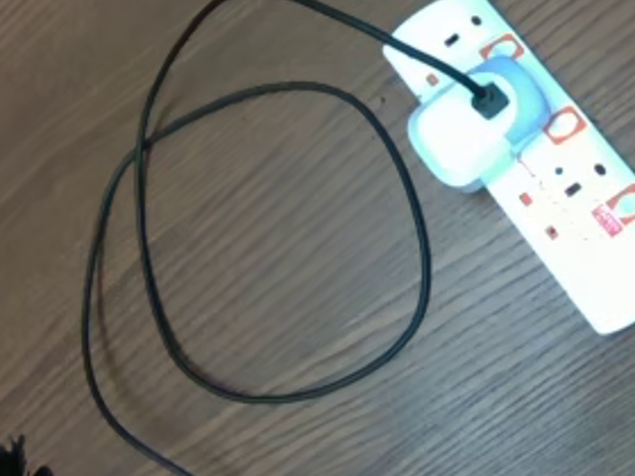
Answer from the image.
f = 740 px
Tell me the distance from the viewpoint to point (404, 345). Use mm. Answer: 426 mm
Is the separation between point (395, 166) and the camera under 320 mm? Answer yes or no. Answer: No
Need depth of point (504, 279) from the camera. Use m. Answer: 0.408 m
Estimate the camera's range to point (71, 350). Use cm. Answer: 51.5 cm
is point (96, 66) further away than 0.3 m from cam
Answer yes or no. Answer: Yes
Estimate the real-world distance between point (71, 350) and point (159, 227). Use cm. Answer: 10.4 cm
